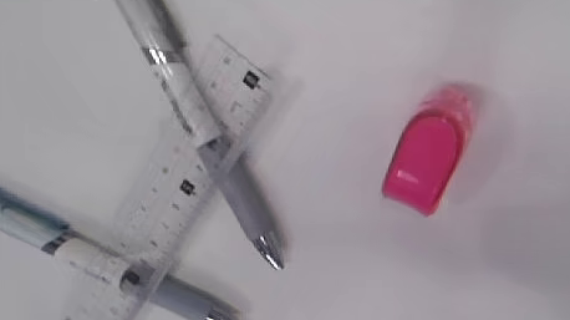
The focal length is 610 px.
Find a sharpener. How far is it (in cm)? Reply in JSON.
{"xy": [426, 164], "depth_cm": 18.2}
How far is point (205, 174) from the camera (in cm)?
23.2
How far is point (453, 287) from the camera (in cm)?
23.1
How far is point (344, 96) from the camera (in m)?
0.218
